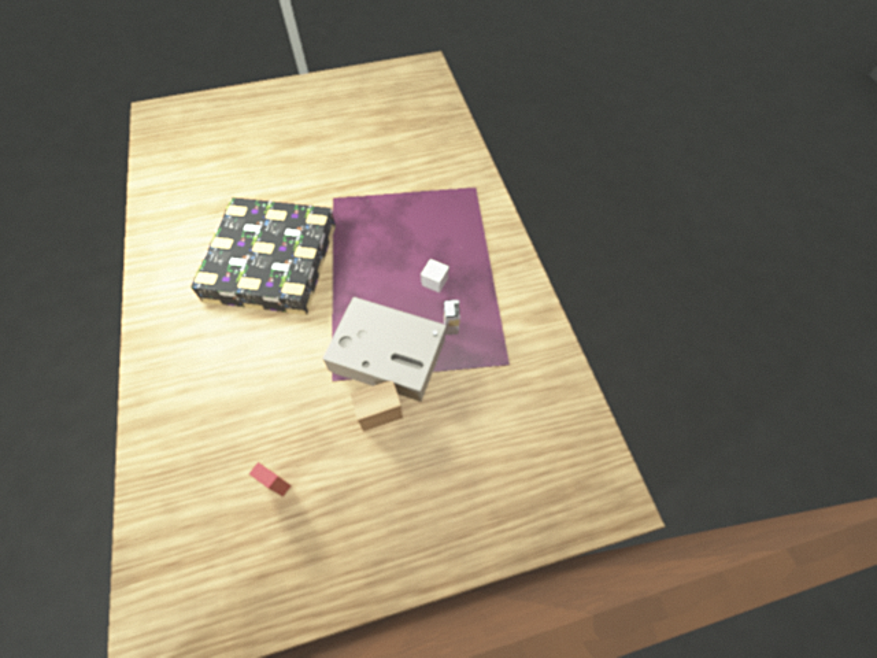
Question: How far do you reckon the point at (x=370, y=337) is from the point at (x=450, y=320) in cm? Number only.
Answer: 13.2

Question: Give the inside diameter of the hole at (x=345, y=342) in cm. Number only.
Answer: 2.2

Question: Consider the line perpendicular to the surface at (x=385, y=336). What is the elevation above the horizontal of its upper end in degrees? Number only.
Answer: 90

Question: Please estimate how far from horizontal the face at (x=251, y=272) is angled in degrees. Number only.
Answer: 0

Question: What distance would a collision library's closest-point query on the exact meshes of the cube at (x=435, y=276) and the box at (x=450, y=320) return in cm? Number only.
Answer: 6.0

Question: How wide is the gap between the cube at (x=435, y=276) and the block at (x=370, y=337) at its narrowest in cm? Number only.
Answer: 8.7

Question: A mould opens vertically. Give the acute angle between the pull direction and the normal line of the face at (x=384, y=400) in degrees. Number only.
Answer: 1

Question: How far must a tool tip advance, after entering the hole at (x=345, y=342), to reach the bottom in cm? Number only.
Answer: 0.8

